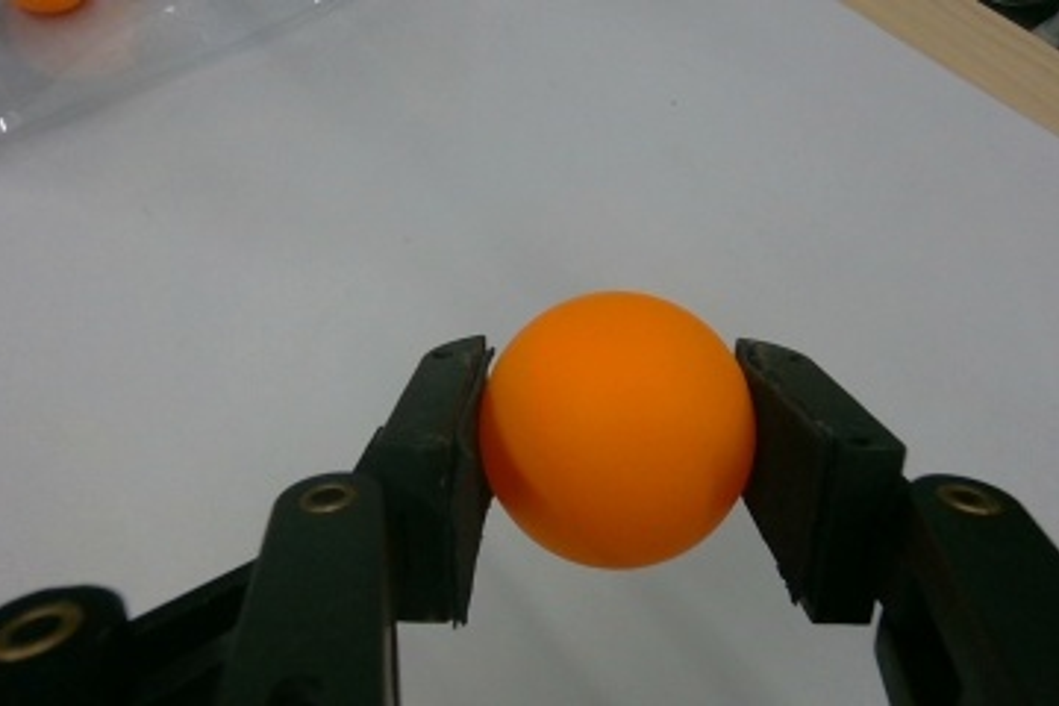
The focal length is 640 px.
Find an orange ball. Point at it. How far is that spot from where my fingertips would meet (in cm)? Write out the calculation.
Where the fingertips would meet: at (608, 389), depth ≈ 11.2 cm
Orange ball: at (616, 410), depth ≈ 7.2 cm
Forward = object depth - fingertip depth = 7.2 - 11.2 = -4.0 cm
Right of the fingertips ≈ -0.2 cm
Down from the fingertips ≈ 0.0 cm
Total distance = sqrt(forward^2 + right^2 + down^2) = sqrt((-4.0)^2 + (-0.2)^2 + 0.0^2) = 4.0 cm
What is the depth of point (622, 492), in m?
0.07
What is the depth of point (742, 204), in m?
0.24
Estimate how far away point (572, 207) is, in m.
0.23
